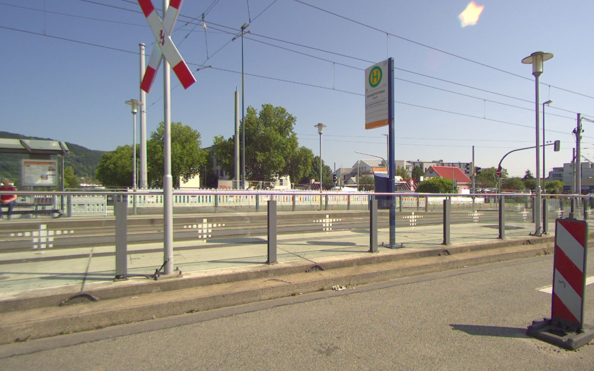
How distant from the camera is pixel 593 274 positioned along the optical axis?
5761 millimetres

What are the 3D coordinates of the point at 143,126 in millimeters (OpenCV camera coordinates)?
(-9329, -3437, 20519)

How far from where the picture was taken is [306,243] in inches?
256

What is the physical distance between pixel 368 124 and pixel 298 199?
1517cm

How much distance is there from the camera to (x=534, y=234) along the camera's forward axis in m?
8.19

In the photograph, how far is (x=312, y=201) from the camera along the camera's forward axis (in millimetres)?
22486

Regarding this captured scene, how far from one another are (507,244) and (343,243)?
3.98m

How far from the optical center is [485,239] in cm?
724

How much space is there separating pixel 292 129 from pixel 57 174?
197 feet

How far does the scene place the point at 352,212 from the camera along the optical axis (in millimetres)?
16041

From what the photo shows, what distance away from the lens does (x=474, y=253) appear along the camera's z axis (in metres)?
6.57

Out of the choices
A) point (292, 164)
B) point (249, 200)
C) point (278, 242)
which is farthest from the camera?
point (292, 164)

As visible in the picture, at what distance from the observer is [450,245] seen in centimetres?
669

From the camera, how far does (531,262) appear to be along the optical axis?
6610 millimetres

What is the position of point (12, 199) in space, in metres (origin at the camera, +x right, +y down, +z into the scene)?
(-9.54, 0.46, 11.40)

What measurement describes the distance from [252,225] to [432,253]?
19.4 feet

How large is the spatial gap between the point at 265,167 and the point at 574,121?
158 ft

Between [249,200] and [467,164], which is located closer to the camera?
[249,200]

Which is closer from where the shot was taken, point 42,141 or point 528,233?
point 528,233

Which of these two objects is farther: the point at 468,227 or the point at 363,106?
the point at 468,227

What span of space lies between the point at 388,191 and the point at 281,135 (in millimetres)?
67487

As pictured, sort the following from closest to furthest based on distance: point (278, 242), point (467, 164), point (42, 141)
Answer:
point (278, 242) → point (42, 141) → point (467, 164)

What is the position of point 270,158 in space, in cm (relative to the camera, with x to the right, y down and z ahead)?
(-491, -487, 6208)
